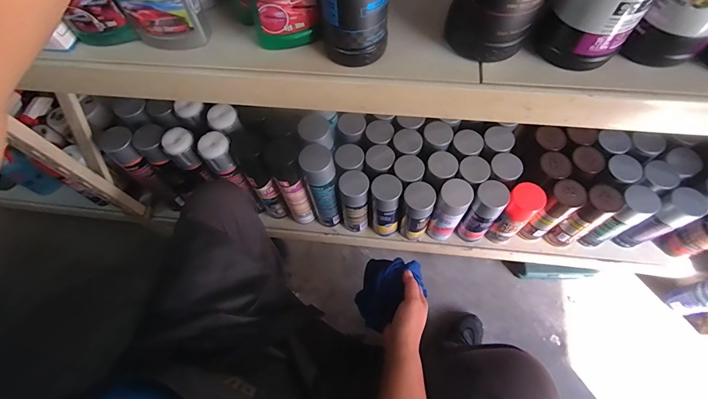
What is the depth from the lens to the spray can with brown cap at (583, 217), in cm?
73.0
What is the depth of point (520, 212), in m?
0.712
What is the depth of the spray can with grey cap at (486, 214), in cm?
75.3
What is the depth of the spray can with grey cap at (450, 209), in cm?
74.8
